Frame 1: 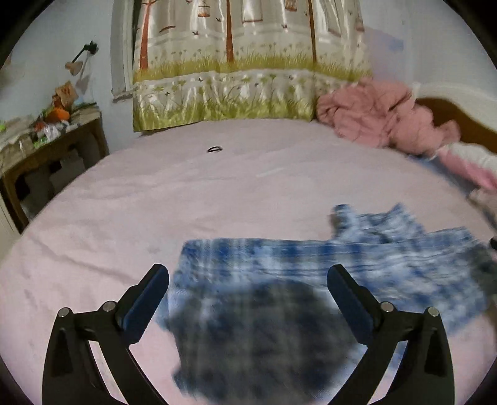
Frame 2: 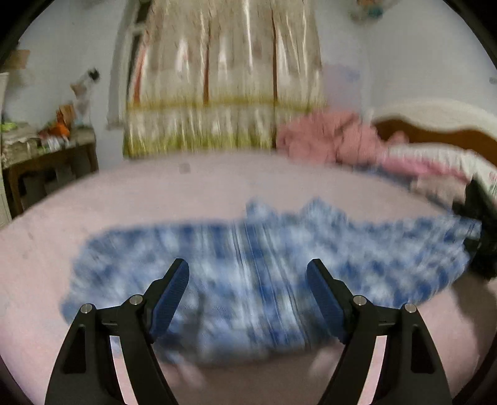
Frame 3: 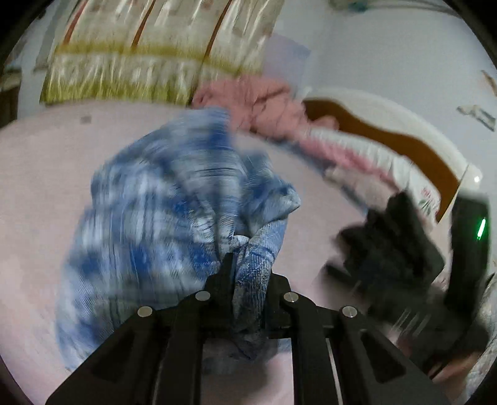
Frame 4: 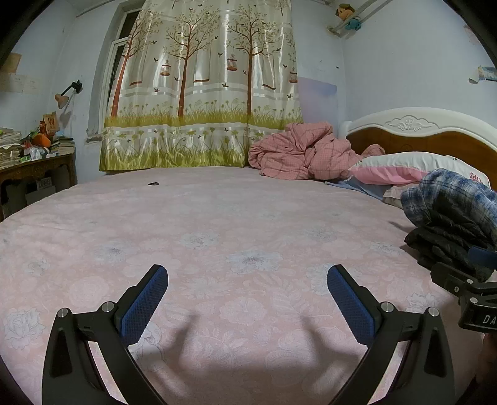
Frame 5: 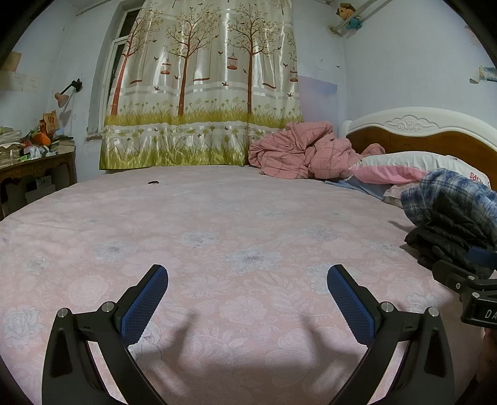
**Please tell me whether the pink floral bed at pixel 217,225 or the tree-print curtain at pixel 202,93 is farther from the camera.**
the tree-print curtain

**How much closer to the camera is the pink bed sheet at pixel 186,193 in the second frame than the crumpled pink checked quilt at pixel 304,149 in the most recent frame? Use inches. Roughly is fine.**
21 in

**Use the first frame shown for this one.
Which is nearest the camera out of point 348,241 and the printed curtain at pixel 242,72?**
point 348,241

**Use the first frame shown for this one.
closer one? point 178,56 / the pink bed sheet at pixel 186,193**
the pink bed sheet at pixel 186,193

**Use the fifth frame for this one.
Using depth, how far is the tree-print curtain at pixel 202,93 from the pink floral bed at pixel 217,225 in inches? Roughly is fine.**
47 in

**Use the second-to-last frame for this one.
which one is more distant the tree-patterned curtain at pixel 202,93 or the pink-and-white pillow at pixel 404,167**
the tree-patterned curtain

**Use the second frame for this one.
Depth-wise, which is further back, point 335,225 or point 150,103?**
point 150,103

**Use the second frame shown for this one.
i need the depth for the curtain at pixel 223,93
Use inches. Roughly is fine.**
47 in

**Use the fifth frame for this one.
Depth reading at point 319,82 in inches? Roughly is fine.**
53 in

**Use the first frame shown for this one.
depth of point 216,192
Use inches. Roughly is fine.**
16 in

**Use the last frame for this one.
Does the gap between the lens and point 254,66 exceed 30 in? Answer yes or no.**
yes

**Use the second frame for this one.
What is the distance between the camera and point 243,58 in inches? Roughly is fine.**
41 in

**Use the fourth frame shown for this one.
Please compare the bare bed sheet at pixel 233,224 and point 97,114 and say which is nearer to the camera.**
the bare bed sheet at pixel 233,224

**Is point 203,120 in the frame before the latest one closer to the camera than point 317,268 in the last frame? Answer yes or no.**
no

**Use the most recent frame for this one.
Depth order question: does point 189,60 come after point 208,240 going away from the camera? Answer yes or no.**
yes

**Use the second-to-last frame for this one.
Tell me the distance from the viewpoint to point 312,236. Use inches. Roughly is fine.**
15 in

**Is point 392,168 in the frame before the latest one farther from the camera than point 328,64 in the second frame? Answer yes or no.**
no

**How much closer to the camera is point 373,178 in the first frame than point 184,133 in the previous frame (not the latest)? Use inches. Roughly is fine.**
32 in

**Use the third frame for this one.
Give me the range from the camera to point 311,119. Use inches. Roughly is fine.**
50 in

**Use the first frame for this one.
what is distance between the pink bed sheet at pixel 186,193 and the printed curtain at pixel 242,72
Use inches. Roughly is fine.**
37 in

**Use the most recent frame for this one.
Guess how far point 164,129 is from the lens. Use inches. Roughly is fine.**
49 in

